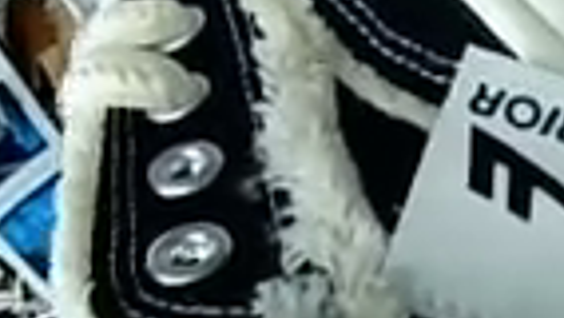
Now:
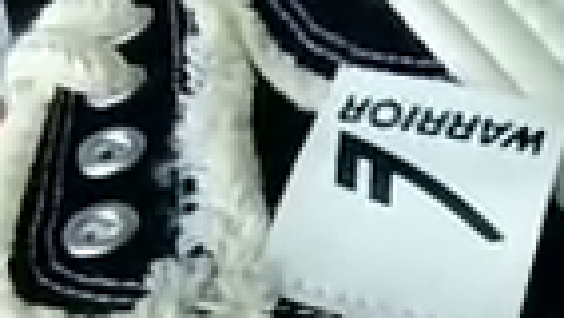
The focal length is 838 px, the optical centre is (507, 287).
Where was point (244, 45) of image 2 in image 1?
[316, 49]
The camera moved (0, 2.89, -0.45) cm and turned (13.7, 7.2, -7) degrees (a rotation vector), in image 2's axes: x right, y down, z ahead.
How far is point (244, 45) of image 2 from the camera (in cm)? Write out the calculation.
Match in image 1: (316, 49)
Lens distortion: too large to triangulate
Estimated depth ≈ 12.5 cm
